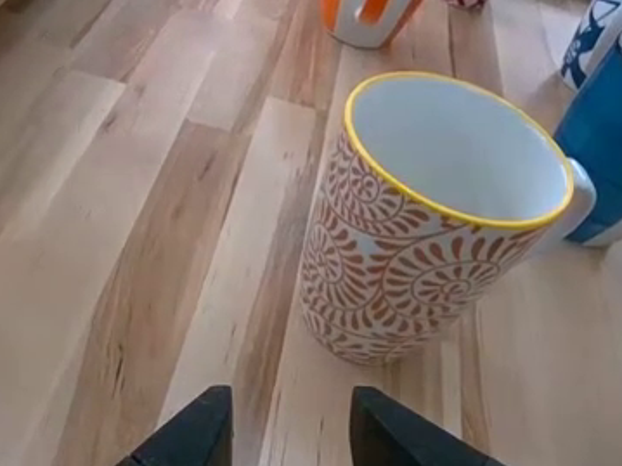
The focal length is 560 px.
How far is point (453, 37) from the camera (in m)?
0.48
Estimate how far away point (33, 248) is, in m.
0.27
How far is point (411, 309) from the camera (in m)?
0.22
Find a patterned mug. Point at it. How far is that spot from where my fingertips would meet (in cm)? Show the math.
Where the fingertips would meet: at (300, 413), depth: about 11.0 cm
Patterned mug: at (435, 217), depth: about 17.9 cm
Forward = object depth - fingertip depth = 17.9 - 11.0 = 6.9 cm
Right of the fingertips: about 5.0 cm
Down from the fingertips: about -5.0 cm
Total distance = sqrt(forward^2 + right^2 + down^2) = sqrt(6.9^2 + 5.0^2 + (-5.0)^2) = 9.9 cm
